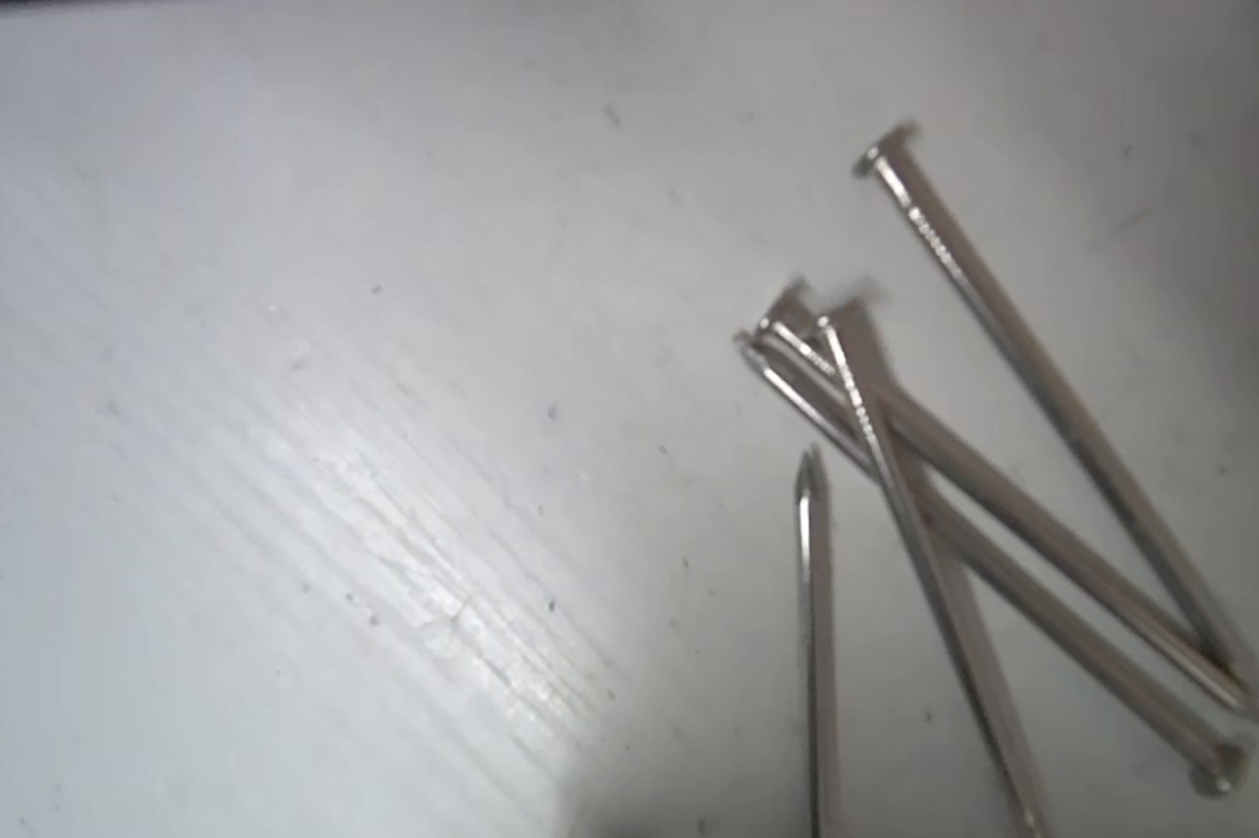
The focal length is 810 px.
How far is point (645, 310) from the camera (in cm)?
9.7
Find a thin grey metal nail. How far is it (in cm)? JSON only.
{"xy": [885, 162], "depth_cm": 9.2}
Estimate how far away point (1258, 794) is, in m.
0.098
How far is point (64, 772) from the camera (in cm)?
11.4
